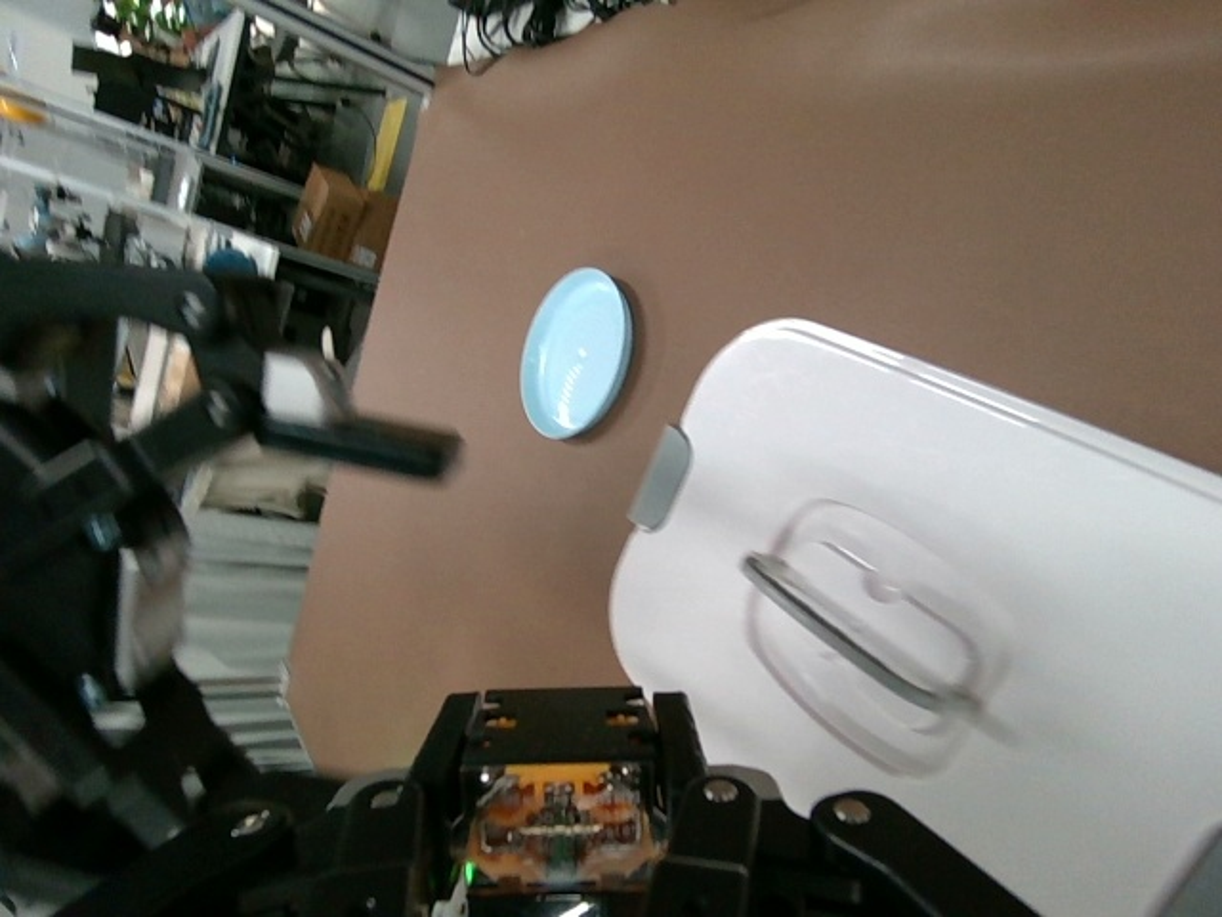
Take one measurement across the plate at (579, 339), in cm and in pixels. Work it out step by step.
Physical size ≈ 17.8 cm
Edges: (549, 436), (603, 274)
Size in the image = √((603 − 549)² + (436 − 274)²) = 171 px
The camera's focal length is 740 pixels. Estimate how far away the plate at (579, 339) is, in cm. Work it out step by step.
Depth = focal length × physical size ÷ size in the image = 740 × 17.8 ÷ 171 = 77.0 cm
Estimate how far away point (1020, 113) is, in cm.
47.0
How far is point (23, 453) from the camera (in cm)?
18.1
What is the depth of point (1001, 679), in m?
0.287
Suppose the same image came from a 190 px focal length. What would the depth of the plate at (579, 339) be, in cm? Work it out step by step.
Depth = focal length × physical size ÷ size in the image = 190 × 17.8 ÷ 171 = 19.8 cm
